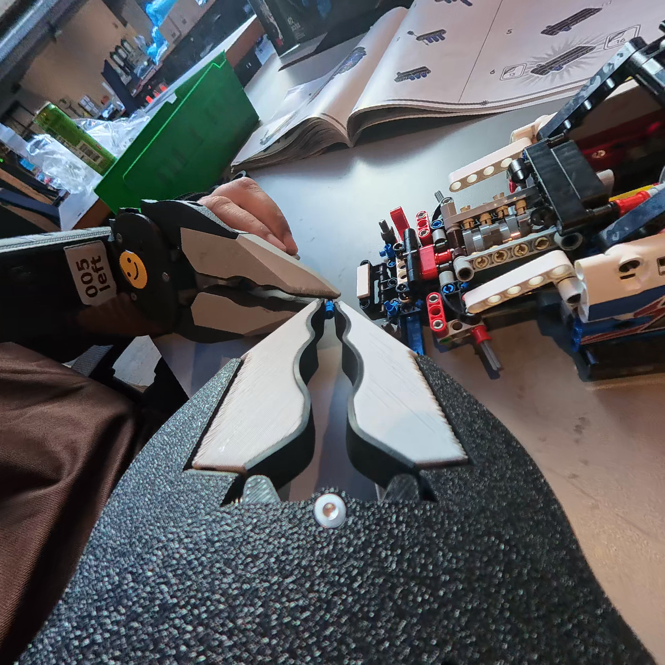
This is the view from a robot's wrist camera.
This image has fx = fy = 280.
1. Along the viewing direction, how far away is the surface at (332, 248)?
25.2 cm
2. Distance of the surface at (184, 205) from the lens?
15.9 cm
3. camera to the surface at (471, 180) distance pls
15.2 cm
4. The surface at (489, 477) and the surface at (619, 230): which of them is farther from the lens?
the surface at (619, 230)
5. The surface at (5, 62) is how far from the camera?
399.1 cm
